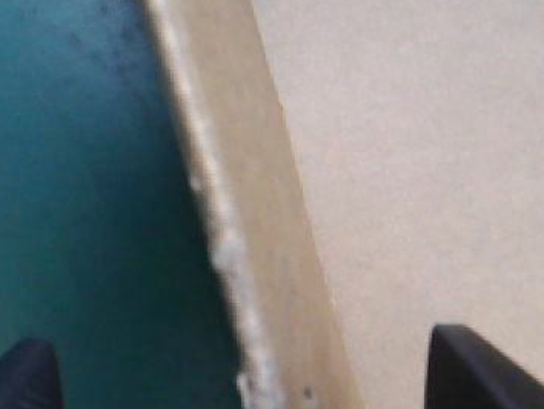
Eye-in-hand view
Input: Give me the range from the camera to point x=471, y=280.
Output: 0.202 m
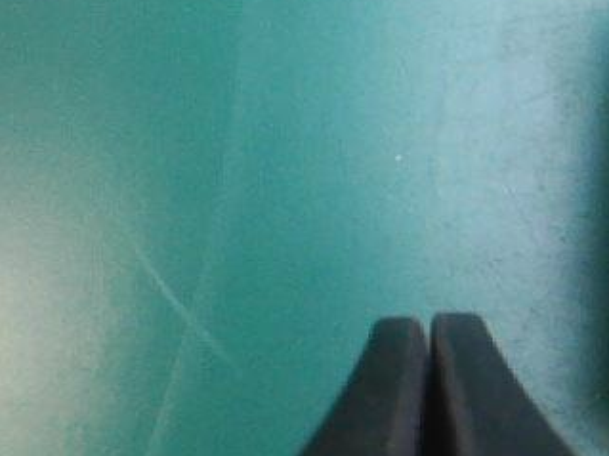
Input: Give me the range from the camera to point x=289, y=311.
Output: 0.316 m
